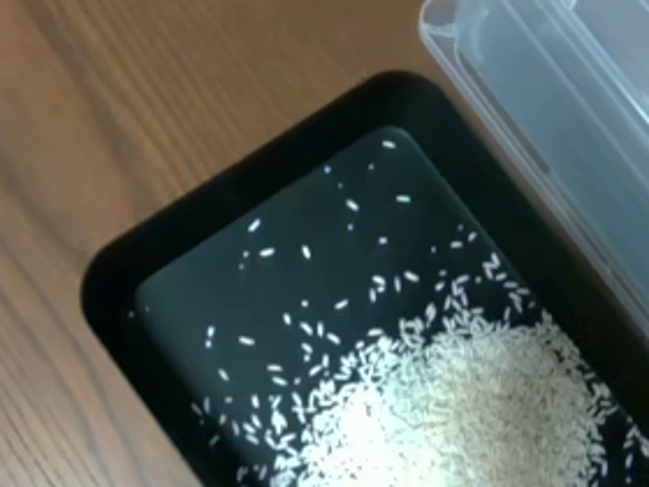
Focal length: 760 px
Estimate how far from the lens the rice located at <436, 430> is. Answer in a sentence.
The rice located at <436, 430> lies at roughly 33.5 centimetres from the camera.
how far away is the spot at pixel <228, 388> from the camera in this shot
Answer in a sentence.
The depth of the spot at pixel <228, 388> is 33.3 centimetres.
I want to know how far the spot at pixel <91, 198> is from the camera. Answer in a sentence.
The camera sees the spot at pixel <91, 198> at a depth of 35.0 centimetres.
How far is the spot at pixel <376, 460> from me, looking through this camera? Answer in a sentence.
Relative to the camera, the spot at pixel <376, 460> sits at a depth of 32.9 centimetres.
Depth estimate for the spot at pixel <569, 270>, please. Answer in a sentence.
The camera is separated from the spot at pixel <569, 270> by 35.8 centimetres.
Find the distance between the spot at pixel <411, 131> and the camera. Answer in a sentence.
The camera is separated from the spot at pixel <411, 131> by 37.4 centimetres.
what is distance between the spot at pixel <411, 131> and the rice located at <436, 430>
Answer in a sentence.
From the spot at pixel <411, 131> to the rice located at <436, 430> it is 14.5 centimetres.
